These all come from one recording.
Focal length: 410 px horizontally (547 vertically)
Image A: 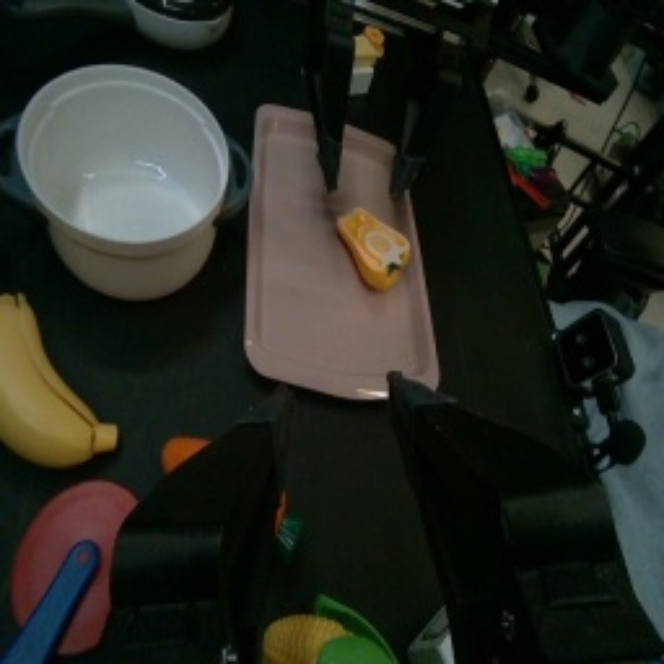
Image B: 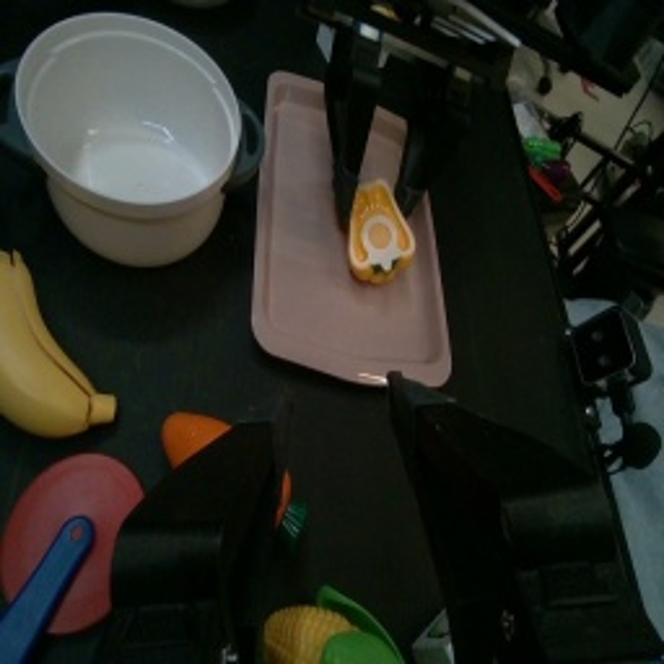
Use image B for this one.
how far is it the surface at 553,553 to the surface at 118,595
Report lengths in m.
0.075
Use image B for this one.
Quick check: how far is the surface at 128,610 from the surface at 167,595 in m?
0.007
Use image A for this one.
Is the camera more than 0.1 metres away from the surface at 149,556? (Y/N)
N.
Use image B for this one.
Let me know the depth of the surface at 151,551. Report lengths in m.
0.069
